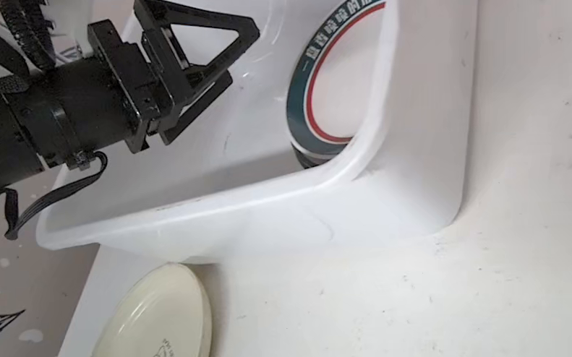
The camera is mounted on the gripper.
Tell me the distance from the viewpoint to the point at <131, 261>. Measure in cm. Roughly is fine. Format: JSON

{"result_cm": 74}

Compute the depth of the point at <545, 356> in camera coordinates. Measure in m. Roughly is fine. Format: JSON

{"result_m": 0.28}

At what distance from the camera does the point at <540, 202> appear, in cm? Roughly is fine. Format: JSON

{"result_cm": 32}

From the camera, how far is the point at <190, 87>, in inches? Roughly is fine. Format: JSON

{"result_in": 14}

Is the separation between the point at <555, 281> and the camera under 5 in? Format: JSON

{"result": false}

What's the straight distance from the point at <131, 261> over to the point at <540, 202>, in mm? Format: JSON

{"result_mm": 571}

